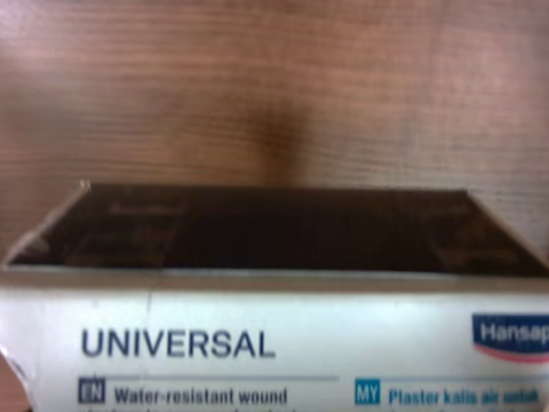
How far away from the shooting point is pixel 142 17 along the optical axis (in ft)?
0.327

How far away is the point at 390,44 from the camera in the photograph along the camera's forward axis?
10.4cm

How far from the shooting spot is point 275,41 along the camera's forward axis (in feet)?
0.338

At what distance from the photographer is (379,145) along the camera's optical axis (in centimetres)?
11.9

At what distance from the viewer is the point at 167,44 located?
0.103 m

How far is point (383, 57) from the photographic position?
0.106 metres

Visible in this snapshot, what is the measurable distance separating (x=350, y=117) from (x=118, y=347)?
0.088 meters

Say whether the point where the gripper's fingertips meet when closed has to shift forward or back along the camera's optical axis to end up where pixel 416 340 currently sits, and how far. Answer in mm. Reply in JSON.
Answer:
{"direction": "back", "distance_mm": 32}

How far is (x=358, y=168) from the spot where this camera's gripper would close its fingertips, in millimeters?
61

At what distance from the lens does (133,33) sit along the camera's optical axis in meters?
0.101

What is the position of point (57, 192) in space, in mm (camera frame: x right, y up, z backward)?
(-72, 4, -125)

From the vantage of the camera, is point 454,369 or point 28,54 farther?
point 28,54

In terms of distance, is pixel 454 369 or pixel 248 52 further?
pixel 248 52

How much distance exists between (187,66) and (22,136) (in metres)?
0.057

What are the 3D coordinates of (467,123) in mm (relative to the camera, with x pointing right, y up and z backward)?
(61, 26, -116)

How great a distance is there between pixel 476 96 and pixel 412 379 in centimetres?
8.8

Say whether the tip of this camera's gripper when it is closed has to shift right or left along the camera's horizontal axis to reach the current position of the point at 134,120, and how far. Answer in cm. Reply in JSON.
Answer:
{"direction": "left", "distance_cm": 4.4}

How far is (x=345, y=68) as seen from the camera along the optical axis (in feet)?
0.350

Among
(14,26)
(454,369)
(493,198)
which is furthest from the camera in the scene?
(493,198)

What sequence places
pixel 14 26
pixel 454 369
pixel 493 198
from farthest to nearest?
pixel 493 198
pixel 14 26
pixel 454 369

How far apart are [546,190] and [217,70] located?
119 millimetres

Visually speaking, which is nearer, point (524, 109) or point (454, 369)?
point (454, 369)

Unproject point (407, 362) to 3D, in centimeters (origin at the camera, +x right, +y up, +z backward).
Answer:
(2.3, -2.7, -6.3)

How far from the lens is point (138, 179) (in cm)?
12.2

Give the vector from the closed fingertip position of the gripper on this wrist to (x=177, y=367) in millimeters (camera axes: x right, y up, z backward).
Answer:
(-18, 8, 33)

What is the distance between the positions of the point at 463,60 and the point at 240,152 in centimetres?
7.2

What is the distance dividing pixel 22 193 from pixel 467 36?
0.147 m
